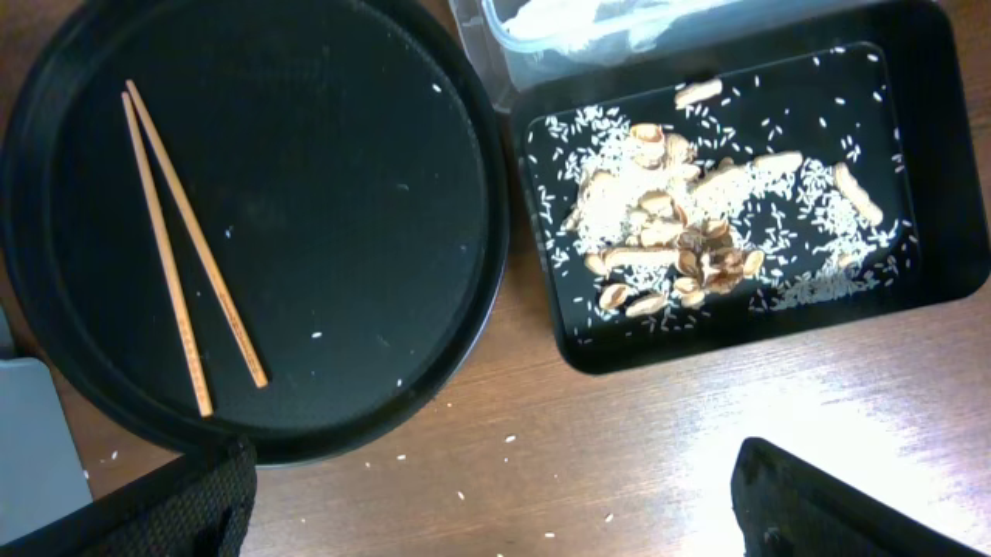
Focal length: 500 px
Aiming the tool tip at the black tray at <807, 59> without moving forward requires 21.5cm to the right and 6.5cm up.
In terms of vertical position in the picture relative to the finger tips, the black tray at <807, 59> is further up.
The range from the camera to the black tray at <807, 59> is 34.2cm.
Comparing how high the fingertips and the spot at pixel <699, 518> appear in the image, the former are higher.
